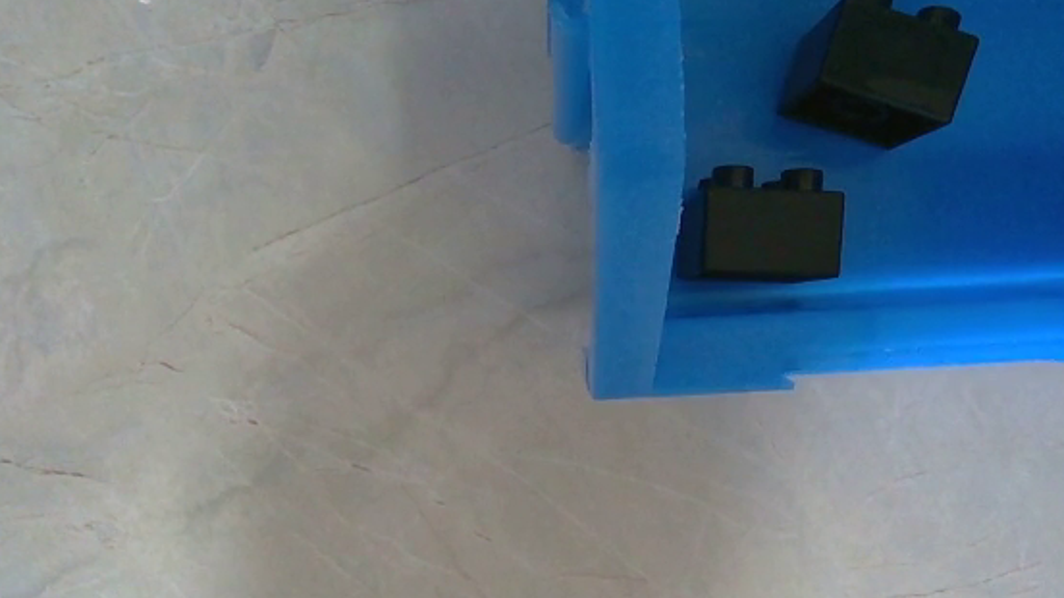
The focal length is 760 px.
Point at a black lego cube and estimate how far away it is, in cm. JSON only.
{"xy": [876, 76], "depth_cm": 16.5}
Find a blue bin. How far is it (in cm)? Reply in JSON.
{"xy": [1009, 236], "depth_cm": 19.9}
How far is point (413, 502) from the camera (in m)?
0.21
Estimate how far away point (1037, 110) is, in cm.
19.6
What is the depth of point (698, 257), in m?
0.17
